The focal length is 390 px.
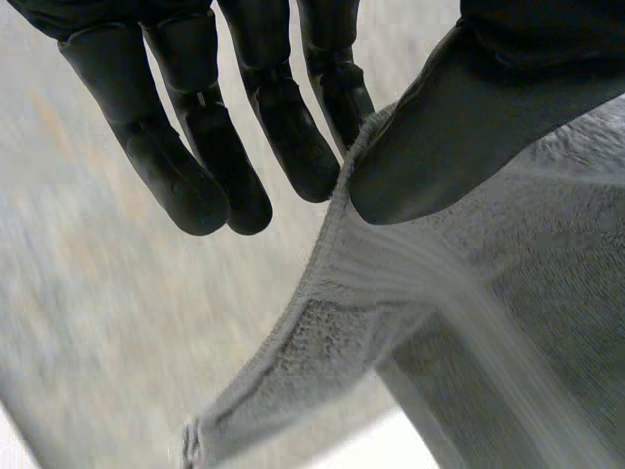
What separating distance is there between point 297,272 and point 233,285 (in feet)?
0.297

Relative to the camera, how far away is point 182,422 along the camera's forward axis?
0.535 metres

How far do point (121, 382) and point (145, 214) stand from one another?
22.9 centimetres

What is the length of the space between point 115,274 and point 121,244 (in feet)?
0.135

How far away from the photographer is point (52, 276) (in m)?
0.516

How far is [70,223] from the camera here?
52.0cm

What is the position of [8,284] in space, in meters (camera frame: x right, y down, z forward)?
(-0.399, 0.066, 0.510)

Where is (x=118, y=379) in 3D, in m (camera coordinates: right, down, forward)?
(-0.261, 0.196, 0.525)

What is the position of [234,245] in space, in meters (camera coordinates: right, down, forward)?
(-0.108, 0.015, 0.545)

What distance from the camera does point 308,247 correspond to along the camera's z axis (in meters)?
0.557

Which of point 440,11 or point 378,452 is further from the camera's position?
point 440,11

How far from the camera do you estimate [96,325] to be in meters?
0.522

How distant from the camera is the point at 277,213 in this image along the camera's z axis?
1.814 feet

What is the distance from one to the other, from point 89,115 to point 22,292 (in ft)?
0.822

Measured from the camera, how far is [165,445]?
53.1cm

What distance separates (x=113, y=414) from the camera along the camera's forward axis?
0.524m

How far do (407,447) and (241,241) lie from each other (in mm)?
342

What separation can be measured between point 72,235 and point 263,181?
0.264 meters

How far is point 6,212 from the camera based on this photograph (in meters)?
0.511
